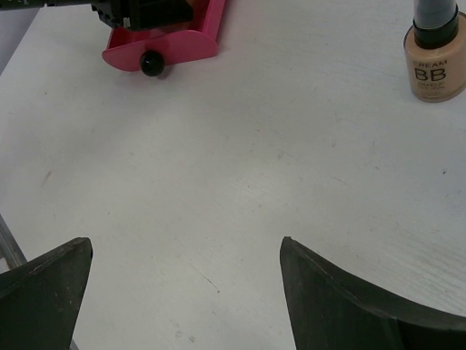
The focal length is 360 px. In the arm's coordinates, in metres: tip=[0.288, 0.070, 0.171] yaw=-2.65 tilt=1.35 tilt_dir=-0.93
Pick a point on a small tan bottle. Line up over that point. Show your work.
Small tan bottle: pixel (437, 43)
Spot straight below the gripper: (303, 301)
Gap right in the image: about 0.120 m
Gap up in the image: about 0.137 m
Image right, in the arm's axes = (cos(yaw), sin(yaw)) = (cos(-2.65), sin(-2.65)) = (-0.882, -0.472)
Image up, in the arm's axes = (-sin(yaw), cos(yaw)) = (0.472, -0.882)
Move = gap right * image right + gap up * image up = 0.120 * (-0.882, -0.472) + 0.137 * (0.472, -0.882) = (-0.041, -0.177) m
Goal = tip + move = (0.288, 0.070) + (-0.041, -0.177) = (0.247, -0.107) m
Distance to move = sqrt((-0.041)^2 + (-0.177)^2) = 0.182 m
Lined up before the move (within 0.02 m)? 0.182 >= 0.02, so no
